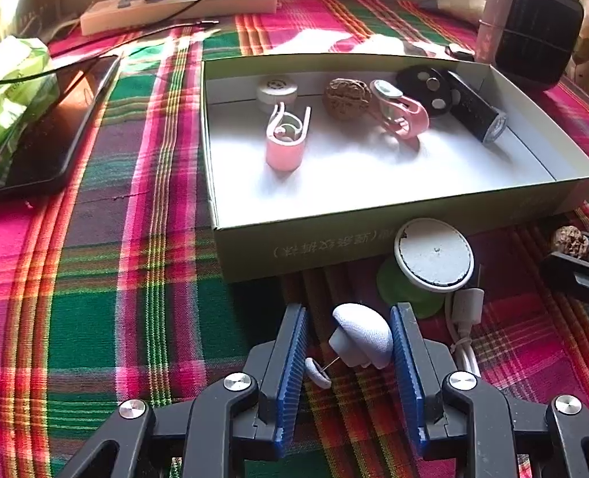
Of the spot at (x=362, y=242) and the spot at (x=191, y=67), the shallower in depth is the spot at (x=362, y=242).
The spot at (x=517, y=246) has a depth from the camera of 173 millimetres.
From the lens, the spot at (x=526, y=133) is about 228 millimetres away.
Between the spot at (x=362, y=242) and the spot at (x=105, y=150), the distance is 173 millimetres.
